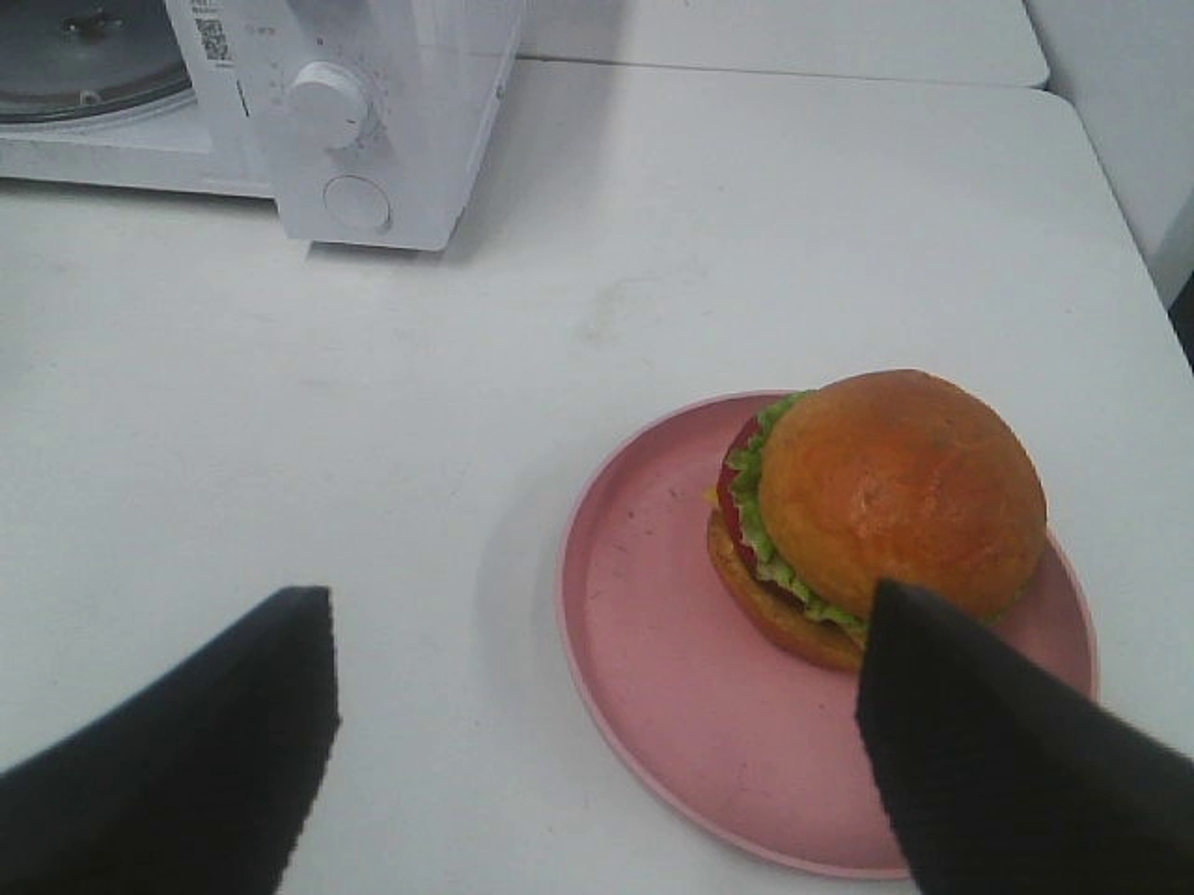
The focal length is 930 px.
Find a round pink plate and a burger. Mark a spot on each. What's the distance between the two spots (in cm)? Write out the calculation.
Round pink plate: at (642, 634), depth ~ 37.9 cm
Burger: at (879, 504), depth ~ 31.6 cm
Difference in the image plane ~ 9.7 cm
Depth difference = 37.9 - 31.6 = 6.3 cm
Straight-line distance = sqrt(difference in the image plane**2 + depth difference**2) = sqrt(9.7**2 + 6.3**2) = 11.6 cm
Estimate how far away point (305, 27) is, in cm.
43.1
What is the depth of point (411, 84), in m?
0.45
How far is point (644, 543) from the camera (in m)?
0.41
